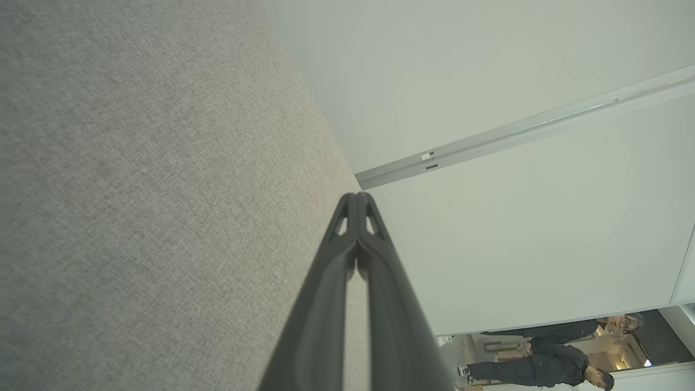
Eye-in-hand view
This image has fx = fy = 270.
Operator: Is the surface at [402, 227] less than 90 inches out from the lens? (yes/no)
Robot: yes
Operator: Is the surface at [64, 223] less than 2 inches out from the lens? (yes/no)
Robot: no
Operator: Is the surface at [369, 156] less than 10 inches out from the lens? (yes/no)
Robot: no
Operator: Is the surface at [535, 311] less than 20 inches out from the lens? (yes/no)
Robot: no
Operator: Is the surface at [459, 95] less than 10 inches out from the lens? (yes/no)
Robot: no
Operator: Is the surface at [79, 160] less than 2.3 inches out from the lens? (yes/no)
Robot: no
